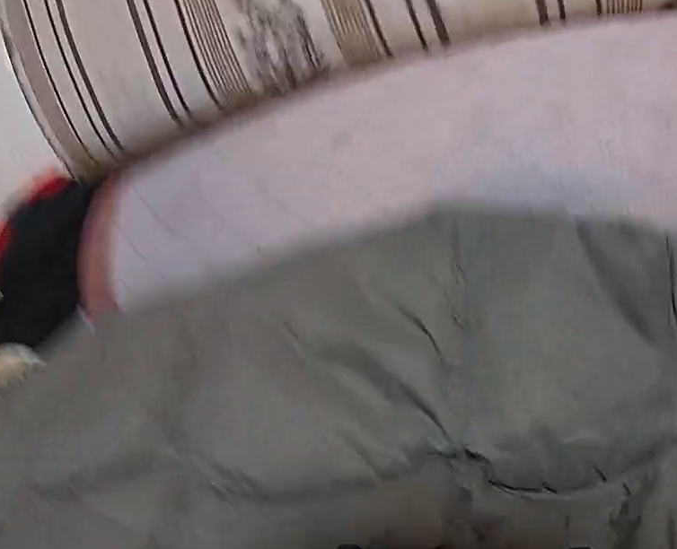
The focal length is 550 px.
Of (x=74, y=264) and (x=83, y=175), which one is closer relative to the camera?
(x=83, y=175)

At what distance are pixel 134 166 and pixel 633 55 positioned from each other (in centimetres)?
40.6

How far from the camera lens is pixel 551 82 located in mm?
304

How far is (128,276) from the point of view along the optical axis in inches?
17.91

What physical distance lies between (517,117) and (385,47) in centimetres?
11.1

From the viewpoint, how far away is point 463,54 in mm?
343

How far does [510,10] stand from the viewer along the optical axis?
32.3 centimetres

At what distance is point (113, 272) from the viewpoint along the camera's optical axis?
47.0cm

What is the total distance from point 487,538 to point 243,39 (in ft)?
1.211

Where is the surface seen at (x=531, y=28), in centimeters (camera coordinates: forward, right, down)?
(32.6, 11.4, -17.0)

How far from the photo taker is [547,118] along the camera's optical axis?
298 millimetres

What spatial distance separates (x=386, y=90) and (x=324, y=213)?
93 mm

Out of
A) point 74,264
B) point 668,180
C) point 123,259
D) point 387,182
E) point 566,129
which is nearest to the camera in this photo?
point 668,180

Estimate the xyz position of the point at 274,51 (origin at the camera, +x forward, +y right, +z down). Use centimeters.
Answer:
(37.9, -5.2, -16.3)

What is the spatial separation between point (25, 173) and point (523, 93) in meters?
0.842

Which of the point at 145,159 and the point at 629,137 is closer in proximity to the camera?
the point at 629,137

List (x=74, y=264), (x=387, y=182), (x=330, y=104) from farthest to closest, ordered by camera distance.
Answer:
(x=74, y=264) → (x=330, y=104) → (x=387, y=182)

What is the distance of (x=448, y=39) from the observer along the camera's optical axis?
347 millimetres

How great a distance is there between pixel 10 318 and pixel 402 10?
0.635 m

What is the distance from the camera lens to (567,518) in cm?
12.3

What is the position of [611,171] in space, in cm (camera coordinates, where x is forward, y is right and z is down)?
(27.5, 14.4, -6.3)

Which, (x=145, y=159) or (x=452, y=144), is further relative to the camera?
(x=145, y=159)

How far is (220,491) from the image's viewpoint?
16.7cm
